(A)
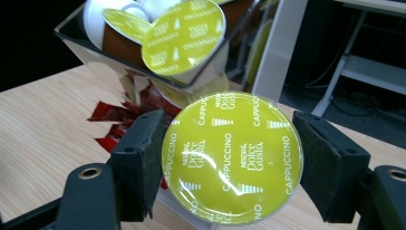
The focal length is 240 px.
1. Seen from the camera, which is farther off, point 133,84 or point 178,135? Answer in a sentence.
I think point 133,84.
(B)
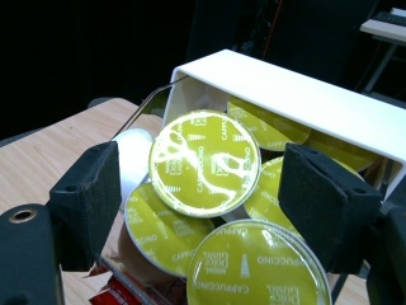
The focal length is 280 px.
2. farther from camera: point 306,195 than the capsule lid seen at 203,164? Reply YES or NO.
NO.
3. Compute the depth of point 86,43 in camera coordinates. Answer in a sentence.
Point 86,43 sits about 125.2 centimetres away.
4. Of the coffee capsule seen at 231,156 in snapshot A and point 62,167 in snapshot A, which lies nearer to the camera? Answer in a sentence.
The coffee capsule seen at 231,156 in snapshot A is closer to the camera.
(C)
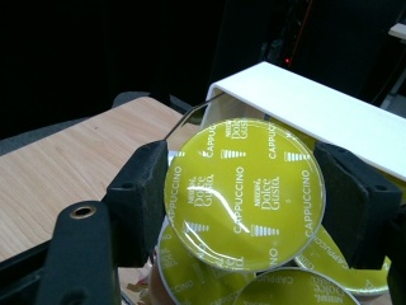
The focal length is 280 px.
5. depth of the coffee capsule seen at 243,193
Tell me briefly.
Close to 8.6 centimetres.
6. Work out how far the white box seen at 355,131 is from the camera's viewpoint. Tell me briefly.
Depth: 14.6 centimetres.
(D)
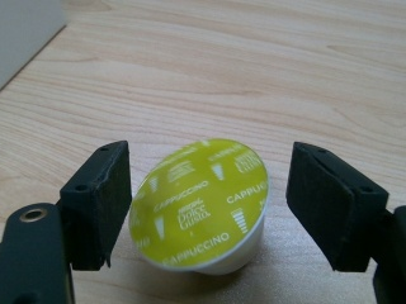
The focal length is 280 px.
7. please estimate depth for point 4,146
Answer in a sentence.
It's about 14.5 centimetres away.
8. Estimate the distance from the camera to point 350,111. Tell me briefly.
17.2 centimetres.
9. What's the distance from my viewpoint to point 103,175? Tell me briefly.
7.6 centimetres or so.
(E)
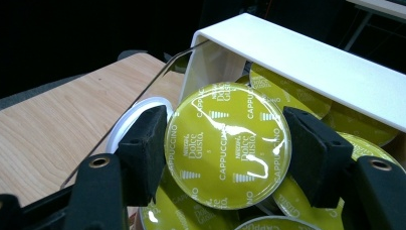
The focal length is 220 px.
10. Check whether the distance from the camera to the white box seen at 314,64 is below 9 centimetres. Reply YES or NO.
NO.
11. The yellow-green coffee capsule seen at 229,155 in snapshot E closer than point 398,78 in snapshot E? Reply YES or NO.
YES.
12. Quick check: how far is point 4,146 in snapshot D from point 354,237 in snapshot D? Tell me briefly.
About 16.7 centimetres apart.
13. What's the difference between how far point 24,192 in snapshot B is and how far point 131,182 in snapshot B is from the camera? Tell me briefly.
Around 23.8 centimetres deeper.
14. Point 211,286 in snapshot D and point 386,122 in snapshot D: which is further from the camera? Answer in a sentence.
Point 386,122 in snapshot D is the farther one.
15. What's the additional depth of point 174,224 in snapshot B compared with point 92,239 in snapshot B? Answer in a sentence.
My estimate is 5.8 centimetres.
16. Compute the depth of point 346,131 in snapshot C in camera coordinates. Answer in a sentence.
The camera is 14.5 centimetres from point 346,131 in snapshot C.
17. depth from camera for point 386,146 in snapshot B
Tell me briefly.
13.9 centimetres, roughly.
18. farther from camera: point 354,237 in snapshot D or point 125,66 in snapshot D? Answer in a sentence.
It's point 125,66 in snapshot D.
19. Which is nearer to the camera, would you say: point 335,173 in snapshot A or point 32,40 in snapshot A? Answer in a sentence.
The nearer one is point 335,173 in snapshot A.
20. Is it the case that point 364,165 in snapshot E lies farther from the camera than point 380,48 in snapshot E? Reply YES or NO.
NO.
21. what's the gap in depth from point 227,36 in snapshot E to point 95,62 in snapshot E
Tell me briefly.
Close to 121.0 centimetres.
